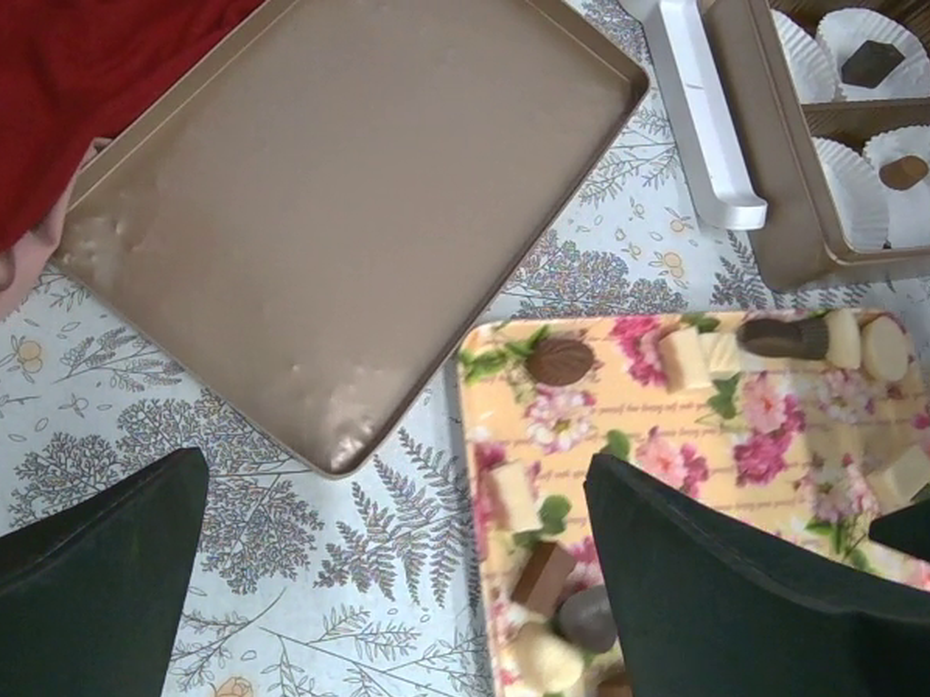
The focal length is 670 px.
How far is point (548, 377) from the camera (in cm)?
36.4
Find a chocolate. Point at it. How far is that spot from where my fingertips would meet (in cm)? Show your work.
Where the fingertips would meet: pixel (399, 465), depth: about 14.9 cm
Chocolate: pixel (549, 563), depth: about 34.1 cm
Ahead = object depth - fingertip depth = 34.1 - 14.9 = 19.2 cm
Right of the fingertips: about 7.4 cm
Down from the fingertips: about 7.5 cm
Straight-line distance = sqrt(ahead^2 + right^2 + down^2) = sqrt(19.2^2 + 7.4^2 + 7.5^2) = 21.9 cm
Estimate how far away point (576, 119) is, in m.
0.42
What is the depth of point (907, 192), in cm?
45.3
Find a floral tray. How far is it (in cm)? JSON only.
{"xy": [765, 444], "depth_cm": 38.8}
